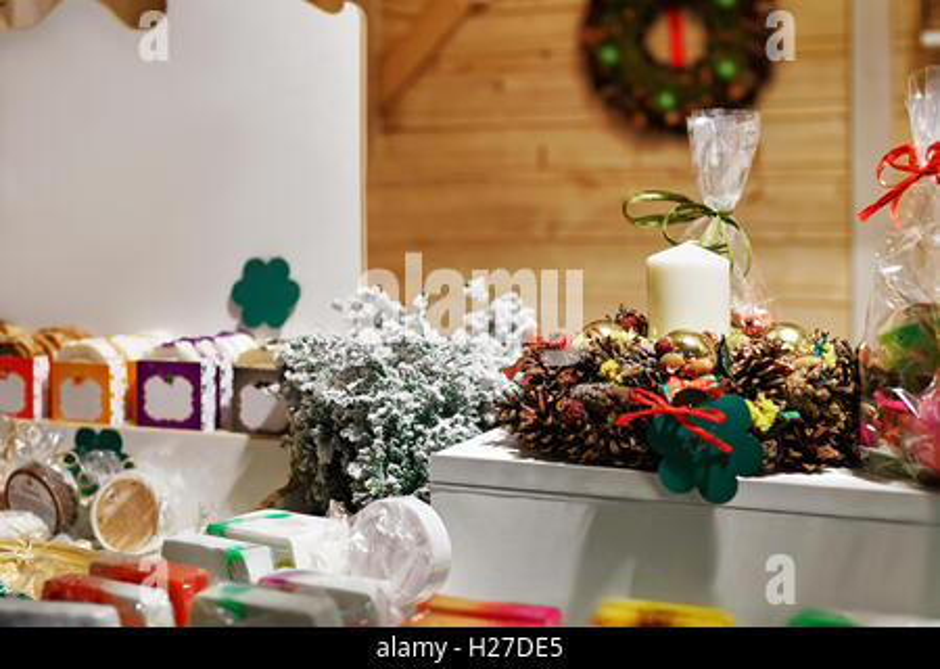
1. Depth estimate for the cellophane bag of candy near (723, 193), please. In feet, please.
The camera sees the cellophane bag of candy near (723, 193) at a depth of 4.2 feet.
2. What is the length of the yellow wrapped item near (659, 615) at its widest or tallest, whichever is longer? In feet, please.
Measured along its longest side, the yellow wrapped item near (659, 615) is about 0.3 feet.
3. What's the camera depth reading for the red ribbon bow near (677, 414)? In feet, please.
Seen from the camera, the red ribbon bow near (677, 414) lies at a depth of 3.6 feet.
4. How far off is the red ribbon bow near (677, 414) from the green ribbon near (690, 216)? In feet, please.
A string stretched from the green ribbon near (690, 216) to the red ribbon bow near (677, 414) would measure 0.9 feet.
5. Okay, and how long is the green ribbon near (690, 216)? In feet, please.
Tip to tip, the green ribbon near (690, 216) measures about 0.4 feet.
